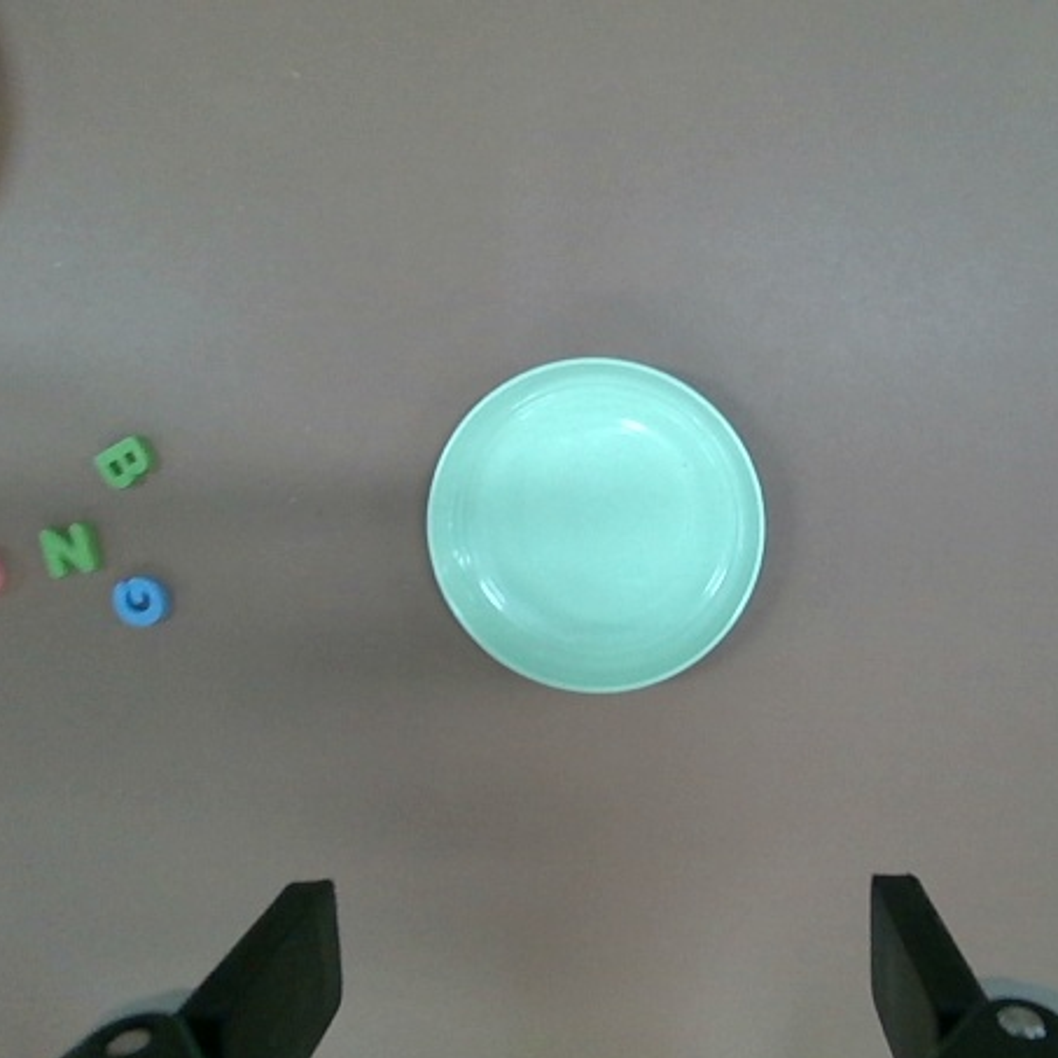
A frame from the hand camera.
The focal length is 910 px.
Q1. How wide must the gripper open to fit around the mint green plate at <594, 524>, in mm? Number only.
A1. 197

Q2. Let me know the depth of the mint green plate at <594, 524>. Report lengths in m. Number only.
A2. 0.552

